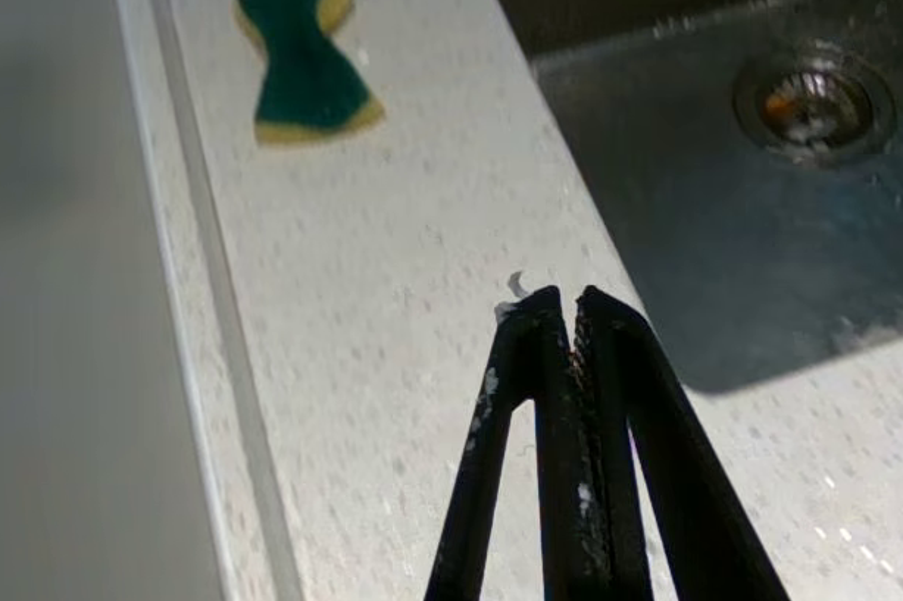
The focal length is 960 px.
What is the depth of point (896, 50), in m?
0.706
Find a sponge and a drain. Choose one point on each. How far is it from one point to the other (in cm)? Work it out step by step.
Sponge: at (319, 102), depth ~ 40.4 cm
Drain: at (811, 91), depth ~ 69.7 cm
Gap across the image ~ 31.7 cm
Depth gap = 69.7 - 40.4 = 29.3 cm
Distance = sqrt(gap across the image**2 + depth gap**2) = sqrt(31.7**2 + 29.3**2) = 43.2 cm
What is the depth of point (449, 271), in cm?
37.1
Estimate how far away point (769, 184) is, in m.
0.667
